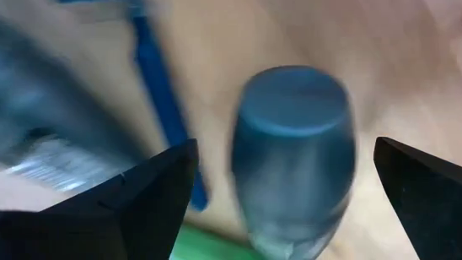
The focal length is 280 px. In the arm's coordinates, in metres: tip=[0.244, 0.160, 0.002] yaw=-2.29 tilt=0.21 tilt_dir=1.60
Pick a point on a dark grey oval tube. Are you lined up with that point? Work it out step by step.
Dark grey oval tube: at (293, 140)
Going straight down, the gripper lands at: (293, 153)
Gap right in the image ≈ 0.000 m
Gap up in the image ≈ 0.017 m
Image right, in the arm's axes = (cos(yaw), sin(yaw)) = (cos(-2.29), sin(-2.29)) = (-0.659, -0.752)
Image up, in the arm's axes = (-sin(yaw), cos(yaw)) = (0.752, -0.659)
Move = gap right * image right + gap up * image up = 0.000 * (-0.659, -0.752) + 0.017 * (0.752, -0.659) = (0.013, -0.011) m
New position = tip + move = (0.244, 0.160) + (0.013, -0.011) = (0.257, 0.149) m
Length of the move = sqrt(0.013^2 + (-0.011)^2) = 0.017 m
Lined up (within 0.02 m)? 0.017 < 0.02, so yes
